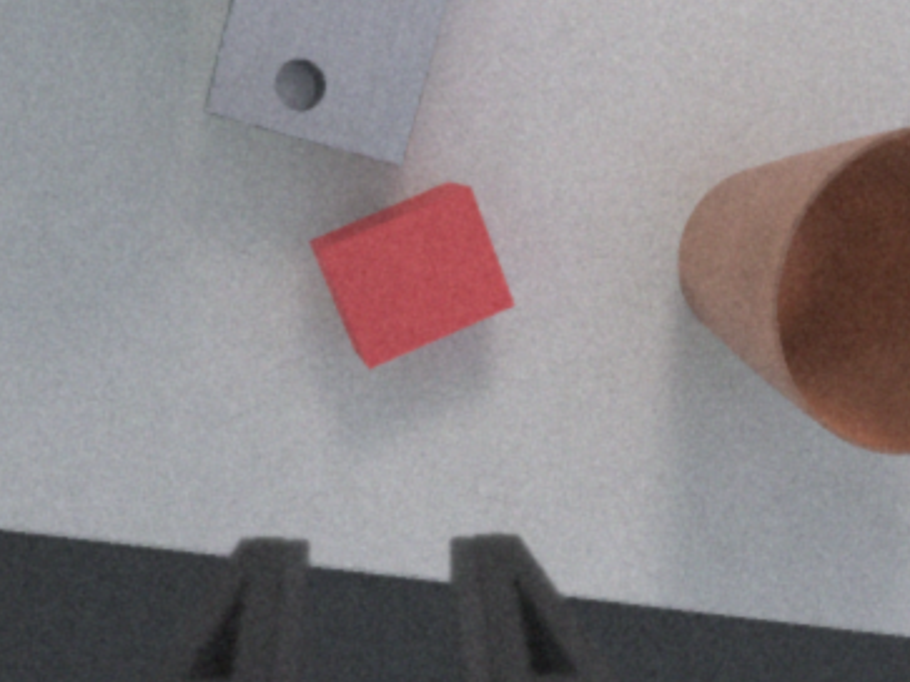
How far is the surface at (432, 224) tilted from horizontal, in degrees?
0 degrees.

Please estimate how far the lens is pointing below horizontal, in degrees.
73 degrees.

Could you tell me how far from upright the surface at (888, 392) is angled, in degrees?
9 degrees.

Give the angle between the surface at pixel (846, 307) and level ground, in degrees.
79 degrees.

